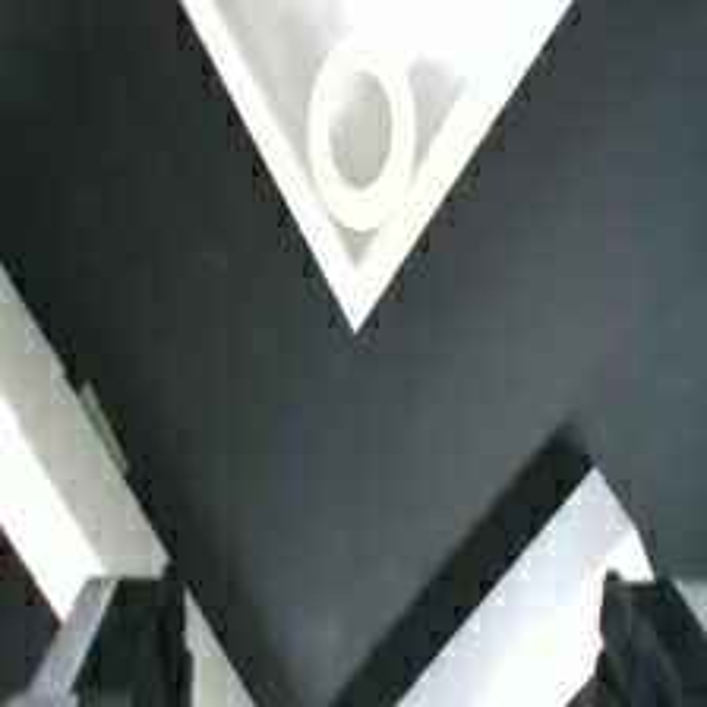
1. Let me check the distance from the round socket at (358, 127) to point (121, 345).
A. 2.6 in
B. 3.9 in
B.
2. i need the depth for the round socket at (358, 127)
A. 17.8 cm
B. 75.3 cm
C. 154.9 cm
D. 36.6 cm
A.
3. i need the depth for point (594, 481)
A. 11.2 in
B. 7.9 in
B.
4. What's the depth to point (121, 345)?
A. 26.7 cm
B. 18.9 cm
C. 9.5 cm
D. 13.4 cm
B.
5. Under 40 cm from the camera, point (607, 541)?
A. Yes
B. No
A.
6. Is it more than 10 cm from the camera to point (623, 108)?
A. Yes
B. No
A.
